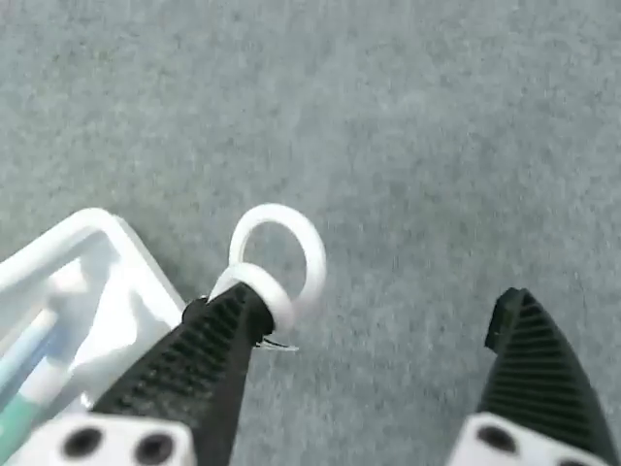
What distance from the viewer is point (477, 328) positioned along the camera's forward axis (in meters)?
0.293

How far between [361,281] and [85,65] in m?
0.260

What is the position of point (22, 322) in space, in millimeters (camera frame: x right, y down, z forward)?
(-175, 59, 275)

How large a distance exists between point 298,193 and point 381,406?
15.0cm

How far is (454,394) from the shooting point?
27.9 cm

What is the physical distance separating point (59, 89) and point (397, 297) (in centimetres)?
28.6

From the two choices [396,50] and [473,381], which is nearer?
[473,381]

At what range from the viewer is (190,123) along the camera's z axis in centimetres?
32.6

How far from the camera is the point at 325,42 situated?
0.356m

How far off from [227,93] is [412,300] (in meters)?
0.203

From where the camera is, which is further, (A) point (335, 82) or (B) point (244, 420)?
(A) point (335, 82)

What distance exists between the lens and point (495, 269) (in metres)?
0.305

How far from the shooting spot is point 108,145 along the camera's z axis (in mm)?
316

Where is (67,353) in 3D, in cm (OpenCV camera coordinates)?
(-14.6, 7.8, 27.3)

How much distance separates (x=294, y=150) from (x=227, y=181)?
5.4 cm

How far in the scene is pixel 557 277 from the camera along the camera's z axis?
0.306 metres

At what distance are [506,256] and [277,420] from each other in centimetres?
18.9

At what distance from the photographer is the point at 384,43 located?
0.359m

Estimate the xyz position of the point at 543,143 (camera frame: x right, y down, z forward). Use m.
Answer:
(0.183, -0.065, 0.339)

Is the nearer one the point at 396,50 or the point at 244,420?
the point at 244,420

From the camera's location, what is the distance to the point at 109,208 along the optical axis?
303mm
